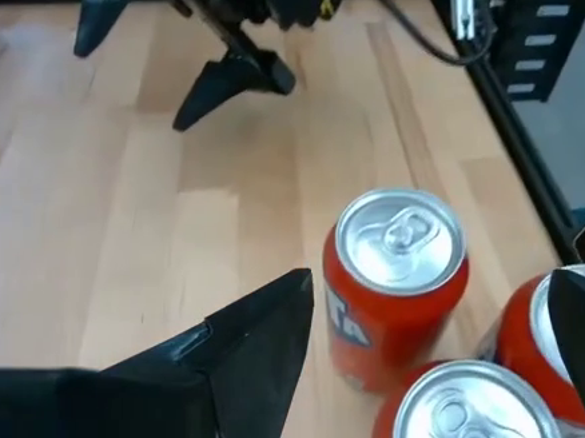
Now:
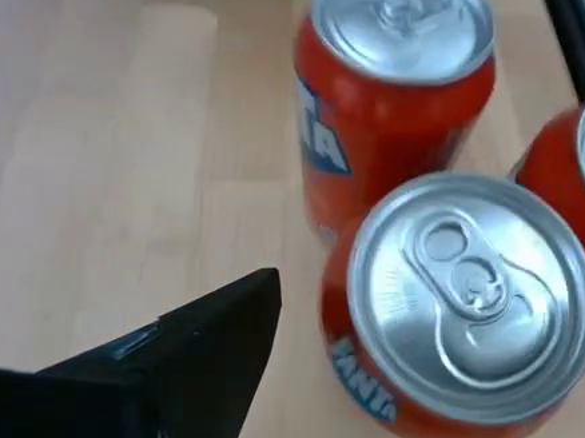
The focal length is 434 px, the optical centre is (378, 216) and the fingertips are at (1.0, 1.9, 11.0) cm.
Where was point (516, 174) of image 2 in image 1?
[494, 336]
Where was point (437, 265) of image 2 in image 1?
[449, 434]
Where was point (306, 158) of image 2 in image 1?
[335, 332]
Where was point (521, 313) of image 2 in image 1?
out of view
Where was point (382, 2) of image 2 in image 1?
[382, 229]
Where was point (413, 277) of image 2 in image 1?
out of view
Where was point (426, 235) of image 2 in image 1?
[439, 412]
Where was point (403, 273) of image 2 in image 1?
out of view
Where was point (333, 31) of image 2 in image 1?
[351, 257]
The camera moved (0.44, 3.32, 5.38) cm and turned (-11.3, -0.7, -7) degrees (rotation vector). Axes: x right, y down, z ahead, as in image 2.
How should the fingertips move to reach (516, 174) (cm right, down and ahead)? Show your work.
Same point in image 1: (494, 336)
Lens distortion: small
With the camera's turn undone = (494, 336) rotated by (11.3, 0.7, 7) degrees = (485, 261)
Disparity in y = 261 - 174 = 87 px
Pixels from centre = 261 - 216 = 45 px
Depth = (focal length * move down - pixels from centre * move ahead) / disparity = (434 * 3.32 - 45 * 5.38) / 87 = (1440.88 - 242.1) / 87 = 1198.78 / 87 = 13.8 cm
Right of the camera = (x - centre x) * depth / focal length = (516 - 378) * 13.8 / 434 = 4.4 cm
Down from the camera = (y - centre y) * depth / focal length = (174 - 216) * 13.8 / 434 = -1.3 cm
Offset = (right, down, depth) - fingertips = (4.4, -1.3, 13.8) - (1.0, 1.9, 11.0) = (3.4, -3.2, 2.8) cm
Between the fingers? no
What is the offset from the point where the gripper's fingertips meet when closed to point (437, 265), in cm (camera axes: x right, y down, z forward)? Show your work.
Same point in image 1: (449, 434)
Lens distortion: small
With the camera's turn undone = (449, 434) rotated by (11.3, 0.7, 7) degrees = (429, 342)
Disparity in y = 342 - 265 = 77 px
Pixels from centre = 342 - 216 = 126 px
Depth = (focal length * move down - pixels from centre * move ahead) / disparity = (434 * 3.32 - 126 * 5.38) / 77 = (1440.88 - 677.88) / 77 = 763 / 77 = 9.9 cm
Right of the camera = (x - centre x) * depth / focal length = (437 - 378) * 9.9 / 434 = 1.3 cm
Down from the camera = (y - centre y) * depth / focal length = (265 - 216) * 9.9 / 434 = 1.1 cm
Offset = (right, down, depth) - fingertips = (1.3, 1.1, 9.9) - (1.0, 1.9, 11.0) = (0.3, -0.8, -1.1) cm
Between the fingers? maybe
